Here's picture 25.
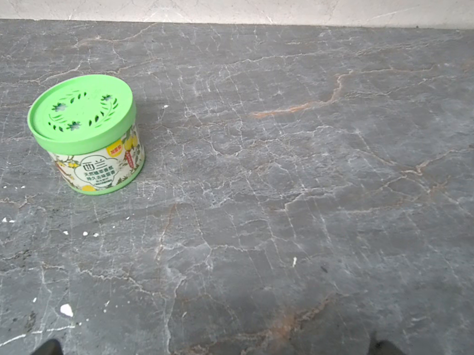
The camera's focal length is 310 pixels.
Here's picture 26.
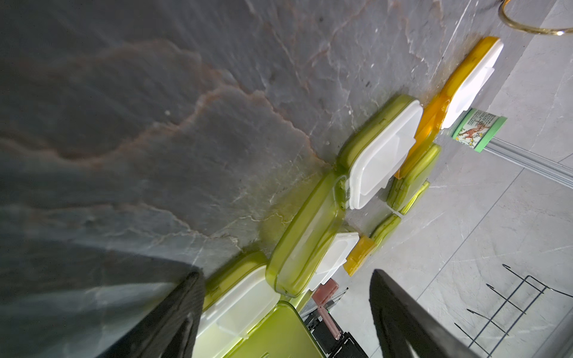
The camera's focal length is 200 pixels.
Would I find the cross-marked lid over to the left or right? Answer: Right.
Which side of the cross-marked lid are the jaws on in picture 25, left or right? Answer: Right.
